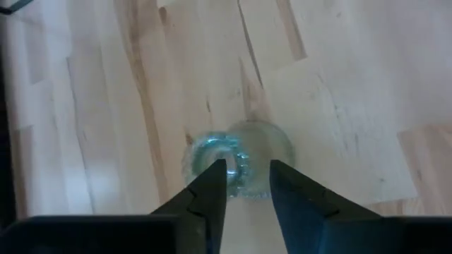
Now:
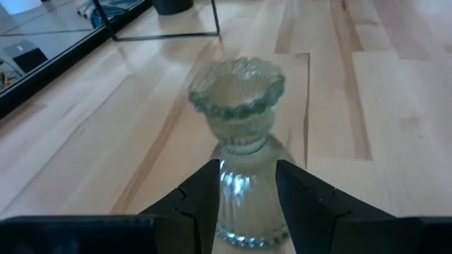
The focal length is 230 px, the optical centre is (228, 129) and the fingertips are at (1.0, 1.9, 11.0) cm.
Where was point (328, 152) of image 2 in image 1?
[274, 64]
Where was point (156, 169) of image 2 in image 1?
[163, 135]
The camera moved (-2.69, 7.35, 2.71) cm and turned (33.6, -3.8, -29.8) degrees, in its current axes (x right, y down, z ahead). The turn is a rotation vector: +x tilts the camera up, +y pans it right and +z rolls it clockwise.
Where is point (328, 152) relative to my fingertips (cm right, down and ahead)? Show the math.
Same point in image 1: (274, 64)
Lens distortion: small
Without the rotation = (274, 64) rotated by (-33.6, 3.8, 29.8) degrees = (283, 235)
Disparity in y = 235 − 152 = 83 px
Pixels from centre = 235 − 129 = 106 px
Depth = (focal length × move down − pixels from centre × move ahead) / disparity = (230 × 7.35 − 106 × 2.71) / 83 = (1690.5 − 287.26) / 83 = 1403.24 / 83 = 16.9 cm
Right of the camera = (x − centre x) × depth / focal length = (328 − 228) × 16.9 / 230 = 7.3 cm
Down from the camera = (y − centre y) × depth / focal length = (152 − 129) × 16.9 / 230 = 1.7 cm
From the fingertips = (right, down, depth) − fingertips = (7.3, 1.7, 16.9) − (1.0, 1.9, 11.0) = (6.3, -0.2, 5.9) cm
Is that point where the fingertips would close? no
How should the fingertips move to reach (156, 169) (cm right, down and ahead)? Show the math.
Same point in image 1: (163, 135)
Lens distortion: small
Without the rotation = (163, 135) rotated by (-33.6, 3.8, 29.8) degrees = (138, 243)
Disparity in y = 243 − 169 = 74 px
Pixels from centre = 243 − 129 = 114 px
Depth = (focal length × move down − pixels from centre × move ahead) / disparity = (230 × 7.35 − 114 × 2.71) / 74 = (1690.5 − 308.94) / 74 = 1381.56 / 74 = 18.7 cm
Right of the camera = (x − centre x) × depth / focal length = (156 − 228) × 18.7 / 230 = -5.9 cm
Down from the camera = (y − centre y) × depth / focal length = (169 − 129) × 18.7 / 230 = 3.3 cm
From the fingertips = (right, down, depth) − fingertips = (-5.9, 3.3, 18.7) − (1.0, 1.9, 11.0) = (-6.9, 1.4, 7.7) cm
Is that point where the fingertips would close? no
